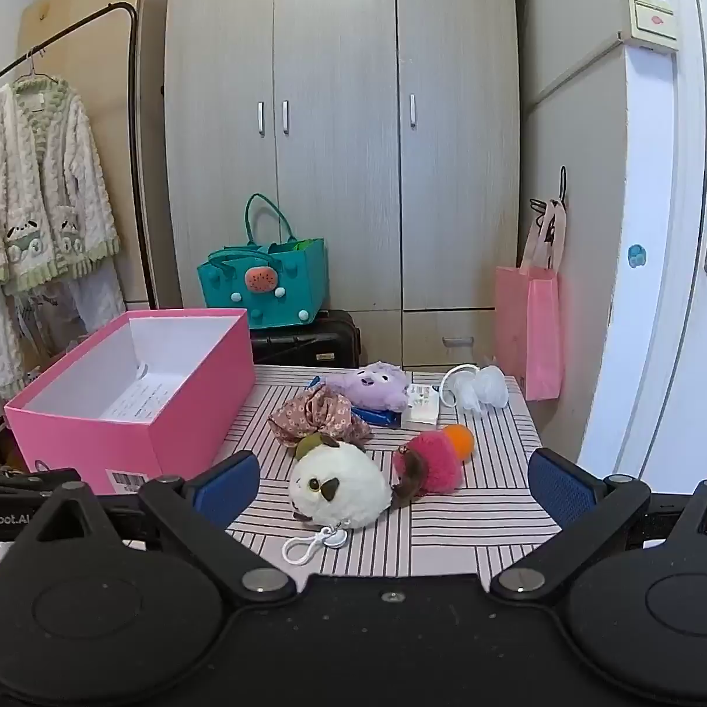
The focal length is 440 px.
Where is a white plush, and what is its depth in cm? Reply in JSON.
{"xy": [336, 487], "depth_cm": 33.4}
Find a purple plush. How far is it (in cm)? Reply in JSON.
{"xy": [375, 387], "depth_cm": 49.8}
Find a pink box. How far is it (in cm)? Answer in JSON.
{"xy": [145, 400], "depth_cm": 54.1}
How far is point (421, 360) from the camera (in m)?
1.39
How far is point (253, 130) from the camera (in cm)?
107.6
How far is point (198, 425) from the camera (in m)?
0.40
